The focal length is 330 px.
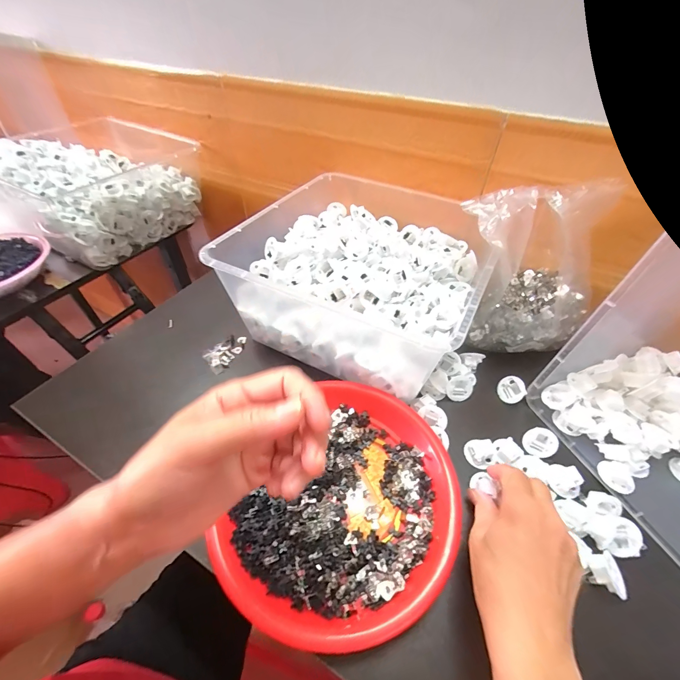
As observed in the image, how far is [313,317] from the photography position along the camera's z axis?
1.297 ft

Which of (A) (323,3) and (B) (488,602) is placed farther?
(A) (323,3)

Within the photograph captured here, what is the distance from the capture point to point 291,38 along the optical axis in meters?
0.479

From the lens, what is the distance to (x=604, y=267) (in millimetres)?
406

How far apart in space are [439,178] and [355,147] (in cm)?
13.5

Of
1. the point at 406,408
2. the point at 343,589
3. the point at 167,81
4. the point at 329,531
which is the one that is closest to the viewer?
the point at 343,589

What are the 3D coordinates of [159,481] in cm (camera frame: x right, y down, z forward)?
(-8.8, 6.9, 16.0)

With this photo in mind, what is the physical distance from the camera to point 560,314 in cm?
41.6

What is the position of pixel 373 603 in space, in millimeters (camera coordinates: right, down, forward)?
(27, 208, 261)

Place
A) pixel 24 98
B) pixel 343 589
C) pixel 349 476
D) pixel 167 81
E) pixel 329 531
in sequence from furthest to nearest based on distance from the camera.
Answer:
pixel 24 98
pixel 167 81
pixel 349 476
pixel 329 531
pixel 343 589

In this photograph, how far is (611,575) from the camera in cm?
27.8

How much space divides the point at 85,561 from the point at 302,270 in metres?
0.332

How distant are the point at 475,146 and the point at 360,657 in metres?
0.551

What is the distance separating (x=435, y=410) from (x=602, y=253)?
28.3 centimetres

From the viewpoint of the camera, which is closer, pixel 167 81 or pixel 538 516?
pixel 538 516

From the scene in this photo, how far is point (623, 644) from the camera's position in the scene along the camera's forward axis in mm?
349

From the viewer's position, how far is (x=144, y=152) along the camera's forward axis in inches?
27.14

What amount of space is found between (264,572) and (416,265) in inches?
14.74

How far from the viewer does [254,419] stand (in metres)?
0.169

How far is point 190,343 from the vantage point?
0.501m

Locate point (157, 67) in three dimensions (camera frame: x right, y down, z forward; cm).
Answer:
(-30.6, -45.6, 55.2)

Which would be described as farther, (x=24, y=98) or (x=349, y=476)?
(x=24, y=98)

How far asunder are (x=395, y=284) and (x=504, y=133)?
225 mm
